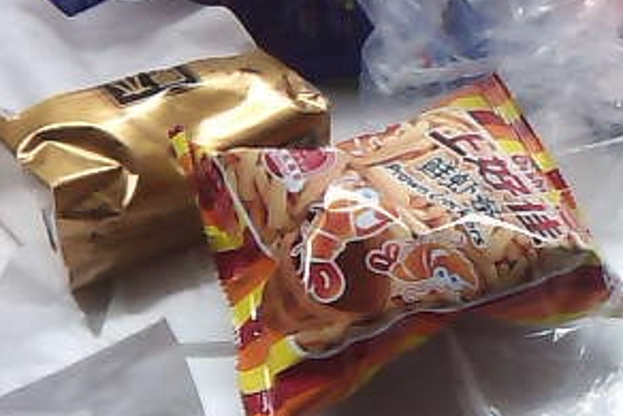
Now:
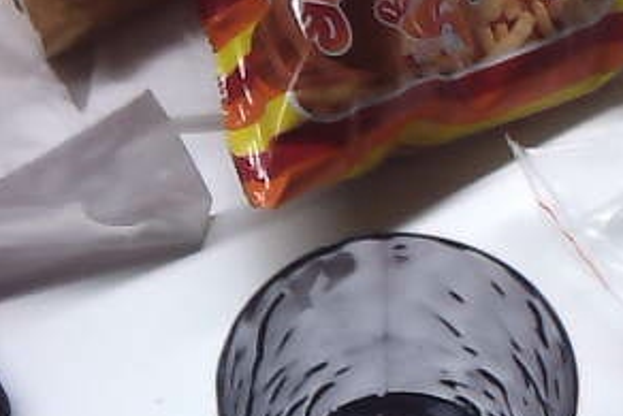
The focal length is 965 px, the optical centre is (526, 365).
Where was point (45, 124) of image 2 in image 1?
[63, 345]
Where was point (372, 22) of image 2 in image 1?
[364, 271]
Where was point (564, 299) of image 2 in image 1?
out of view
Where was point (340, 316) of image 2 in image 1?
out of view
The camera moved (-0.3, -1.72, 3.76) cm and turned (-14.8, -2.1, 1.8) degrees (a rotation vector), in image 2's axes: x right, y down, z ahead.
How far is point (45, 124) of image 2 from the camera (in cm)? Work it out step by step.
In image 1: (63, 345)
Lens distortion: small
Corrected for the turn = (63, 345) rotated by (14.8, 2.1, -1.8) degrees = (85, 106)
Parallax in x = 85 - 45 = 40 px
Pixels from centre = 85 - 526 = -441 px
Depth = (focal length * move right - pixels from centre * move ahead) / parallax = (965 * (-0.3) - (-441) * 3.76) / 40 = (-289.5 - (-1658.16)) / 40 = 1368.66 / 40 = 34.2 cm
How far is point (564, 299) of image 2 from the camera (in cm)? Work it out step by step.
In image 1: out of view, so can't triangulate
Depth ~ 33.6 cm
